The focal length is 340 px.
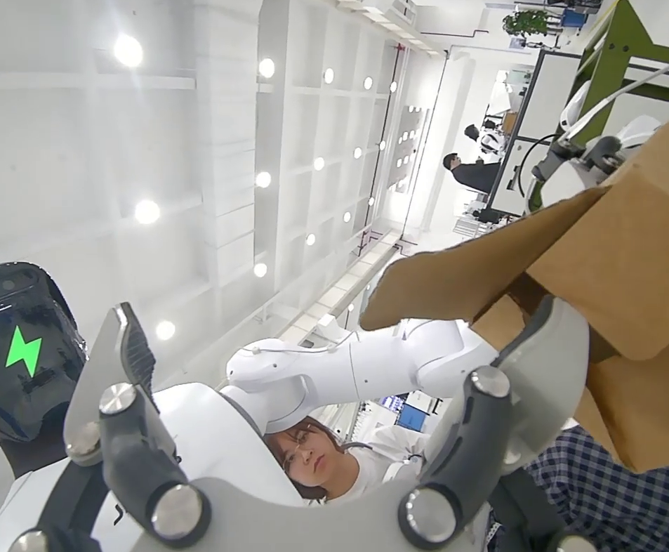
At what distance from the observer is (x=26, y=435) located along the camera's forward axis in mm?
352

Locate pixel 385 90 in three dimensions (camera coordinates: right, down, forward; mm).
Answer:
(988, -3686, 6597)

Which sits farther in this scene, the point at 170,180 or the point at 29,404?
the point at 170,180

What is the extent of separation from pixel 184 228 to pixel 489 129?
4.031 metres

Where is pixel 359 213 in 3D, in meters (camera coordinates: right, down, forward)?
(0.472, -1.334, 7.079)

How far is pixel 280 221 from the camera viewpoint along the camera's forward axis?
5297mm

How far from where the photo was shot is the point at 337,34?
17.035ft

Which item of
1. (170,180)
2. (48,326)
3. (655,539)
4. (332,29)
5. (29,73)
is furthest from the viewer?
(332,29)

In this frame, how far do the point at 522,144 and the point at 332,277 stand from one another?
18.199 ft

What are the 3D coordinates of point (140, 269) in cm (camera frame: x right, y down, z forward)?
(-246.6, -9.9, 410.6)

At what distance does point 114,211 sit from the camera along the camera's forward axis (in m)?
3.703

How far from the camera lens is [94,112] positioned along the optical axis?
330.4 cm

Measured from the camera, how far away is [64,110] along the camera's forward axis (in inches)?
121.26

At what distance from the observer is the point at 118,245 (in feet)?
12.568

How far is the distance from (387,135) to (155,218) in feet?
15.775

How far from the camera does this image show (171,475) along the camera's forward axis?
6.2 cm

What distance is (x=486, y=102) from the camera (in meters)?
5.513

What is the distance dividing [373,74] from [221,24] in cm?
314.1

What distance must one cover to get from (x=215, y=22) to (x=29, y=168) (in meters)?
2.680

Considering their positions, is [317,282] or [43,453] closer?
[43,453]

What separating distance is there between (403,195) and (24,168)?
5.802 m

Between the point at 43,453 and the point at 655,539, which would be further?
the point at 655,539

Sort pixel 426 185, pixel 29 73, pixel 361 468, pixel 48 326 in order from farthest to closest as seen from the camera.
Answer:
pixel 426 185, pixel 29 73, pixel 361 468, pixel 48 326
